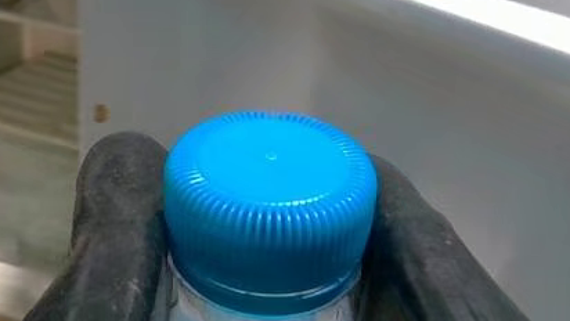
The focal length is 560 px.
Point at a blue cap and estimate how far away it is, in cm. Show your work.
Location: (271, 191)
Opposite edges: (165, 213), (372, 213)
Apparent size = 372 - 165 = 207 px
Physical size ≈ 2.7 cm
Depth = focal length * physical size / apparent size = 560 * 2.7 / 207 = 7.3 cm
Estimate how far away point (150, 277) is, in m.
0.062
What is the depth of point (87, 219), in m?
0.071
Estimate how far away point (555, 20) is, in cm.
16.0
